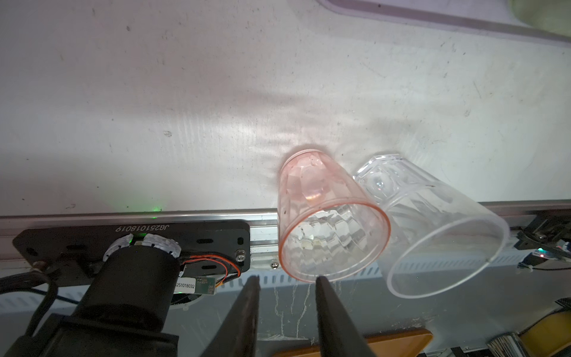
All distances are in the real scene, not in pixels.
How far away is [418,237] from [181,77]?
0.179 meters

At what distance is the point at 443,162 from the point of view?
8.25 inches

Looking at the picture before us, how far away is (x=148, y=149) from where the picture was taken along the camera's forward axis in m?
0.156

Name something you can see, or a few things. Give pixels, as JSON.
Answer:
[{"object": "pink glass", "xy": [327, 222]}]

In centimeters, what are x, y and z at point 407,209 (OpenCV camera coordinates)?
(8.3, 2.2, 13.8)

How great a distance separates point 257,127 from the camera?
0.160m

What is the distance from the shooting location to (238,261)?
225 mm

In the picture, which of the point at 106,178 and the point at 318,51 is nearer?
the point at 318,51

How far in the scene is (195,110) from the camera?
14.6 cm

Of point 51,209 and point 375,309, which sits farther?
point 375,309

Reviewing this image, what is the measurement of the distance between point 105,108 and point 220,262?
0.169 meters

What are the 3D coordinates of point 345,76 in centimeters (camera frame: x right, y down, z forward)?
(4.4, -7.0, 14.9)

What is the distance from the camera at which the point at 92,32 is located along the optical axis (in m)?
0.116

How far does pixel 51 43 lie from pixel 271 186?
6.50 inches

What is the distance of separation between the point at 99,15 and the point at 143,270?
0.559 ft

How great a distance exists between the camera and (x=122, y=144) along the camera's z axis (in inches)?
5.97

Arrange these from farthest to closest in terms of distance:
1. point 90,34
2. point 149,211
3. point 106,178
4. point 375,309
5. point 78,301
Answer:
point 375,309 → point 149,211 → point 106,178 → point 78,301 → point 90,34

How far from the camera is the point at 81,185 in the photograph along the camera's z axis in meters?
0.164
